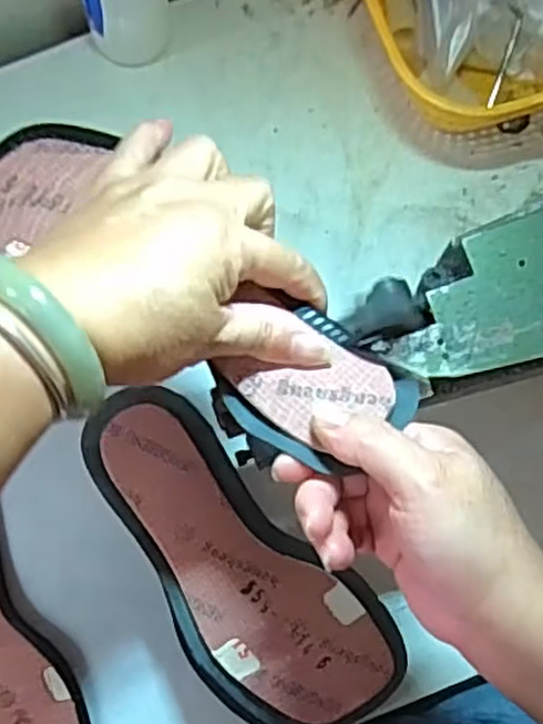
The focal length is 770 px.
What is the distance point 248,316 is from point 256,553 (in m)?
0.173

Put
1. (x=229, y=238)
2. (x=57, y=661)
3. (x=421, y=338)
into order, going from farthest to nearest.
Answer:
(x=57, y=661), (x=421, y=338), (x=229, y=238)

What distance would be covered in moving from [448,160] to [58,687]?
0.456 meters

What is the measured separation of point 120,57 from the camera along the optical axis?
59.3 centimetres

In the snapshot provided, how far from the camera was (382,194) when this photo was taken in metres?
0.584

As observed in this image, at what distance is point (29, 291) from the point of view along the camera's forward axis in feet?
0.885

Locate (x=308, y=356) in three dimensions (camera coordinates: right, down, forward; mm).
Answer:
(17, 0, 348)

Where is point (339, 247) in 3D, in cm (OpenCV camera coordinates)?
(4.9, -7.5, 57.2)

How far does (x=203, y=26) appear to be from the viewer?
609 mm

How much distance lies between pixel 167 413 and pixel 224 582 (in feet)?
0.367

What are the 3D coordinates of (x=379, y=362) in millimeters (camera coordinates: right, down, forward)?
(49, 2, 353)

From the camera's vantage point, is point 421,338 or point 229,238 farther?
point 421,338

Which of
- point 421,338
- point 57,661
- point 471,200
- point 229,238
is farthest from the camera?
point 471,200

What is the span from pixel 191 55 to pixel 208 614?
0.394 m

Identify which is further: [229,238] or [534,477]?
[534,477]

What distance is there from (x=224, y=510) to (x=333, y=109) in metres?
0.306

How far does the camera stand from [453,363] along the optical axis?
0.364 metres

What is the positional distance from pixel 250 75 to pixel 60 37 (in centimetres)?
14.2

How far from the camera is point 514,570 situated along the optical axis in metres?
0.294

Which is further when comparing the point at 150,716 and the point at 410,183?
the point at 410,183

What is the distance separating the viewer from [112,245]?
291 millimetres

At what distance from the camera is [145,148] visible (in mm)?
364

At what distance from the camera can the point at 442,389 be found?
1.220 ft
